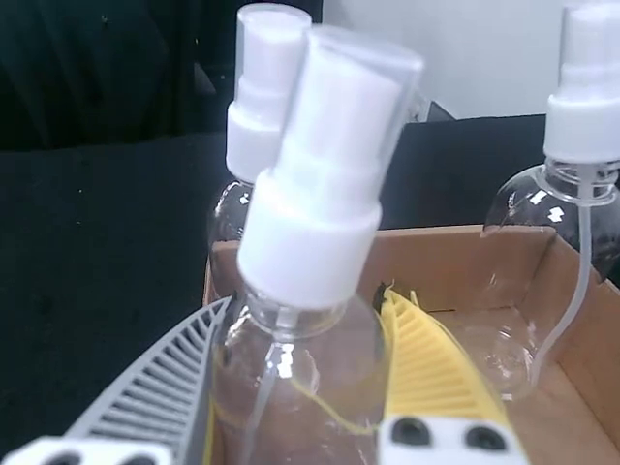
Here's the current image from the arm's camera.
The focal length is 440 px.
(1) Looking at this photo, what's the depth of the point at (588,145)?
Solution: Approx. 0.122 m
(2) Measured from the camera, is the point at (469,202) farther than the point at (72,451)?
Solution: Yep
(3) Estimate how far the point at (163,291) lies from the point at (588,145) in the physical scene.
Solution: Approx. 0.210 m
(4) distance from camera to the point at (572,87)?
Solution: Approx. 0.119 m
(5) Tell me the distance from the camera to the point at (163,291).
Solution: Approx. 0.249 m
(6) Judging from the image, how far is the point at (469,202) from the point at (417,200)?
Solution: Approx. 0.039 m
